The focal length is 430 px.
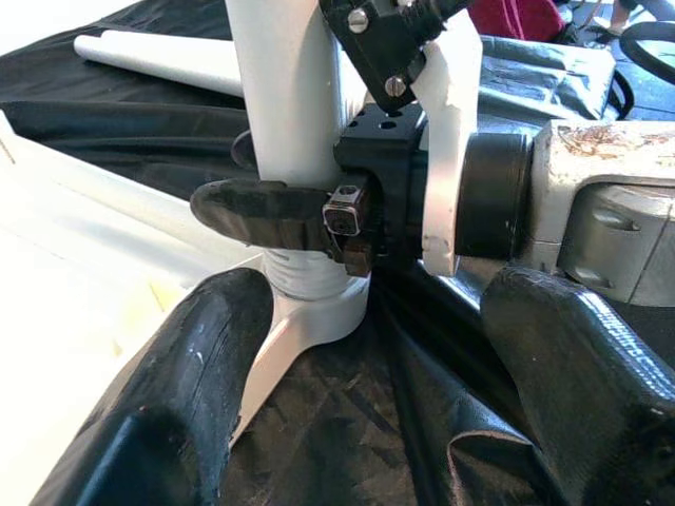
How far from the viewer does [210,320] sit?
0.072 metres

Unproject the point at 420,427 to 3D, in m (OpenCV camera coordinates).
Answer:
(0.033, 0.075, 0.181)

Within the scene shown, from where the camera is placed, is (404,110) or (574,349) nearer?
(574,349)

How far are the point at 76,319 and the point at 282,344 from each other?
4.44 inches

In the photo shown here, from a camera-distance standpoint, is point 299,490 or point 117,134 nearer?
point 299,490

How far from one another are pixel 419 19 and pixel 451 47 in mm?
14

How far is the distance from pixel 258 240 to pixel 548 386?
0.118 meters

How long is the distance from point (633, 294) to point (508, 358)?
62 millimetres

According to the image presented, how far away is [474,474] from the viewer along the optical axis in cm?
16.8

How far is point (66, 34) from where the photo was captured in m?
0.519

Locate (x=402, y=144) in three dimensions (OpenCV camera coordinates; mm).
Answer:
(19, -35, 138)

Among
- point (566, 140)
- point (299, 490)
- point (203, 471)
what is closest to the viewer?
point (203, 471)

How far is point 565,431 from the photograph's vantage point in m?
0.069

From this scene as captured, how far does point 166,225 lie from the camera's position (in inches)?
10.00

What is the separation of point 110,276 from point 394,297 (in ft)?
0.517

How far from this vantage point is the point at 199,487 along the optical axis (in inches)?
2.48

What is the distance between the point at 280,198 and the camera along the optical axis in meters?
0.154

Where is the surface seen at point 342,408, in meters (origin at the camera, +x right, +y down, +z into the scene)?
(-0.001, 0.071, 0.192)

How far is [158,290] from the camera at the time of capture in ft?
0.751

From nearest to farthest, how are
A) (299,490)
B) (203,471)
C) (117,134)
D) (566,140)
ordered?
(203,471) < (566,140) < (299,490) < (117,134)

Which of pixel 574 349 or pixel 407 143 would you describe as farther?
pixel 407 143

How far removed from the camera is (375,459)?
6.94 inches

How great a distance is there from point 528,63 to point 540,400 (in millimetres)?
456
